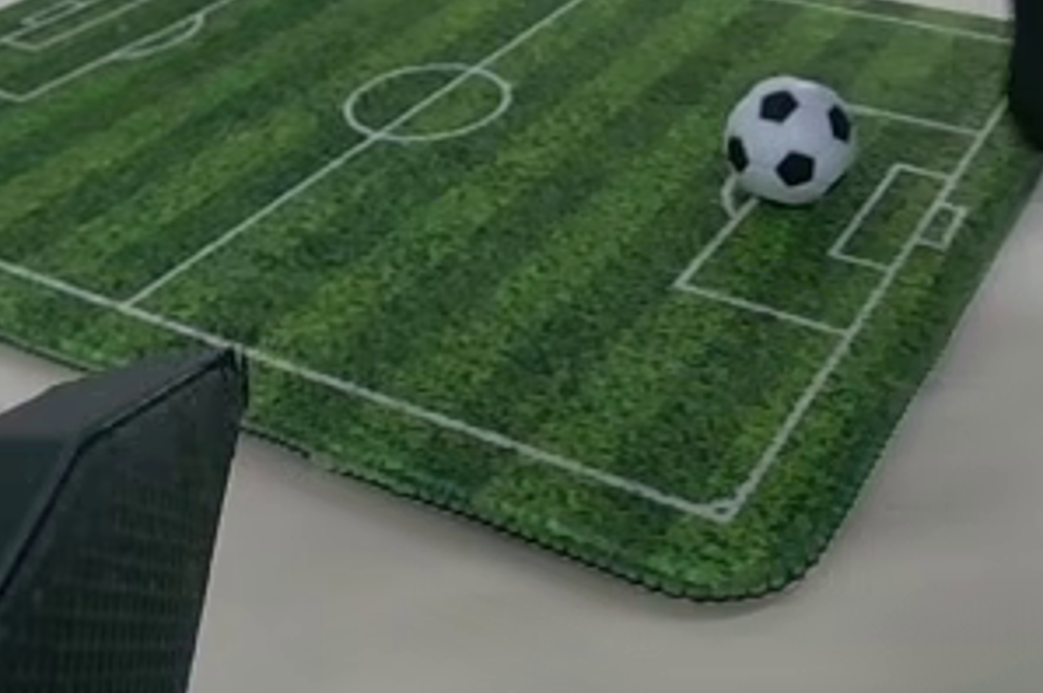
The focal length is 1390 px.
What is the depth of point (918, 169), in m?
0.260
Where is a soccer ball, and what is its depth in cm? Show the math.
Pixel: (792, 138)
Edges: (726, 141), (852, 141)
Span in pixels = 852 - 726 = 126 px
True span ≈ 2.2 cm
Depth = focal length * true span / span in pixels = 1390 * 2.2 / 126 = 24.3 cm
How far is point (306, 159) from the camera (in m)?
0.266
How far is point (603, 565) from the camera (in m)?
0.174
